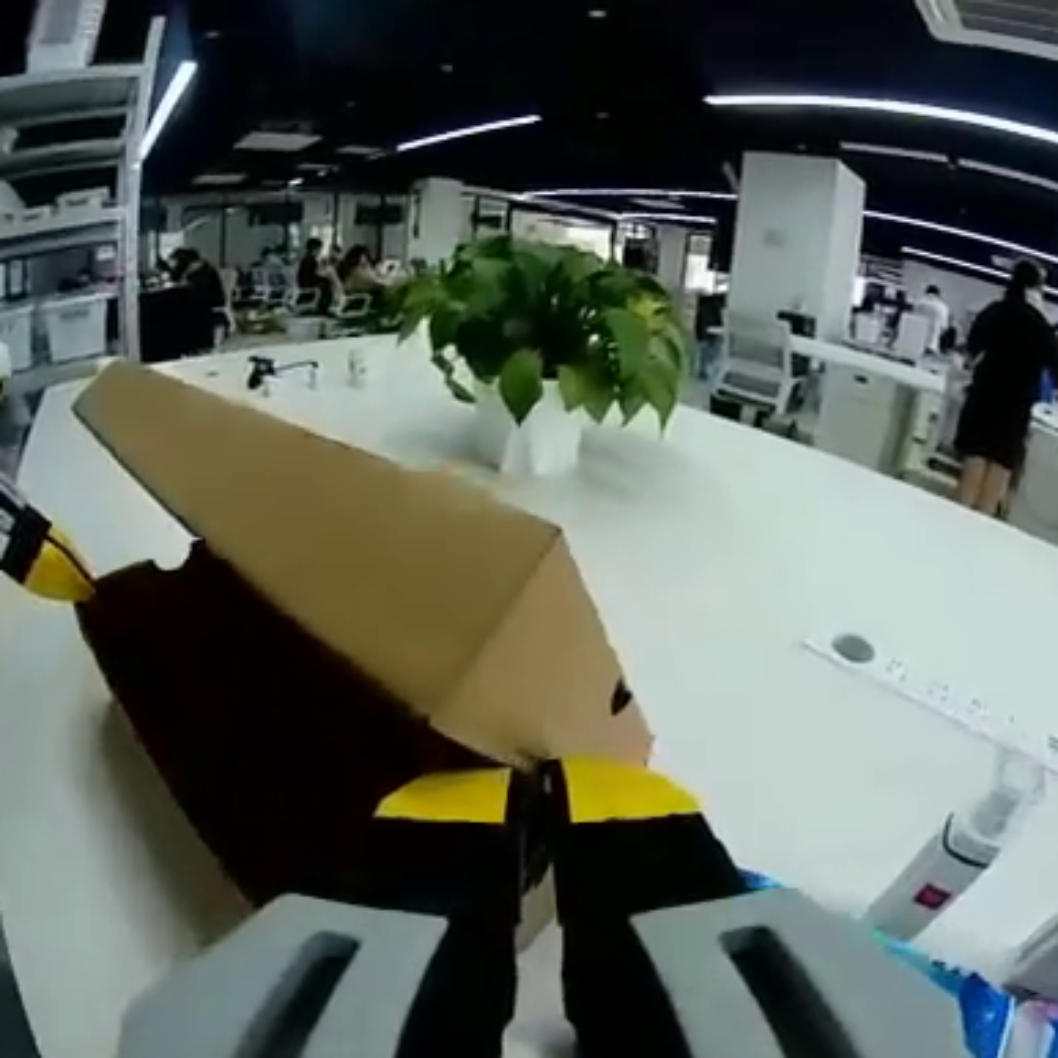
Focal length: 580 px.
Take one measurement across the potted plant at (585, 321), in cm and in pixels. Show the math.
Physical size ≈ 27.2 cm
Edges: (466, 402), (650, 278)
Size in pixels = √((650 − 466)² + (402 − 278)²) = 222 px
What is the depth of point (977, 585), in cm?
53.3
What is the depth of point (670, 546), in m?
0.574
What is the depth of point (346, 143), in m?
5.129
